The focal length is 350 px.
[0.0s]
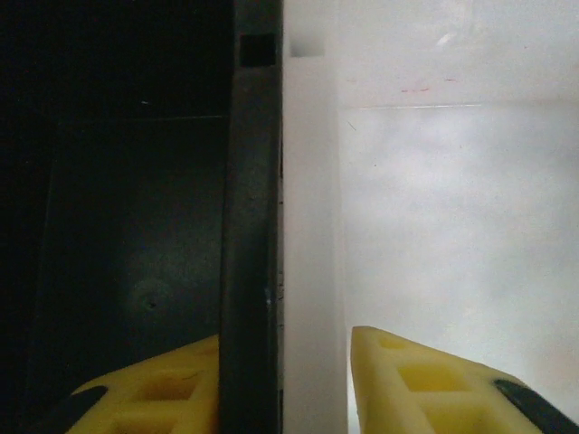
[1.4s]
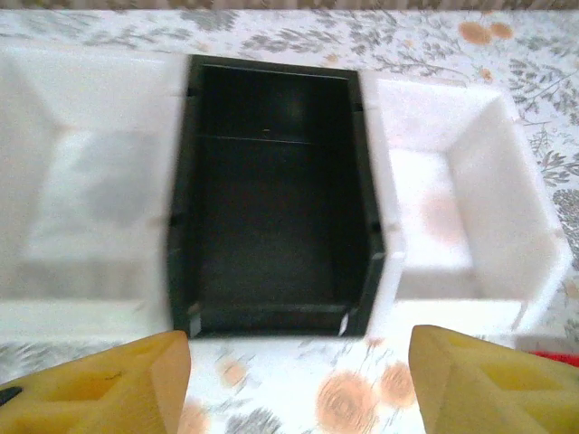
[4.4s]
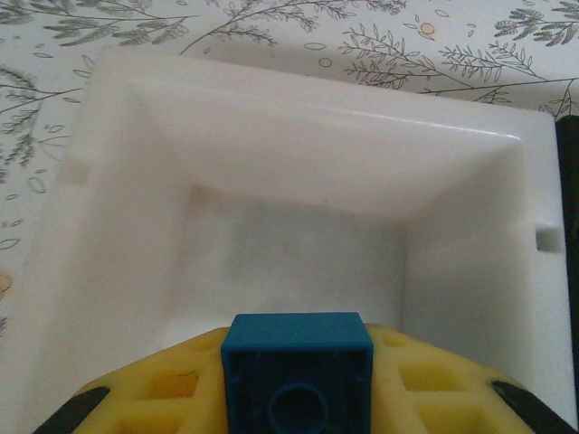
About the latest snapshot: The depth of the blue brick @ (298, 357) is 0.071 m.
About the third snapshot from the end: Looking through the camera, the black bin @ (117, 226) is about 0.145 m away.
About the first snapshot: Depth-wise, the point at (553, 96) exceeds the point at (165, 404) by 0.078 m.
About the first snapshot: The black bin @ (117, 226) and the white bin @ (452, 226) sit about 0.134 m from each other.
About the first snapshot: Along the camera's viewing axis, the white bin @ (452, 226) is 0.135 m out.
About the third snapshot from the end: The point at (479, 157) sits 0.136 m from the camera.
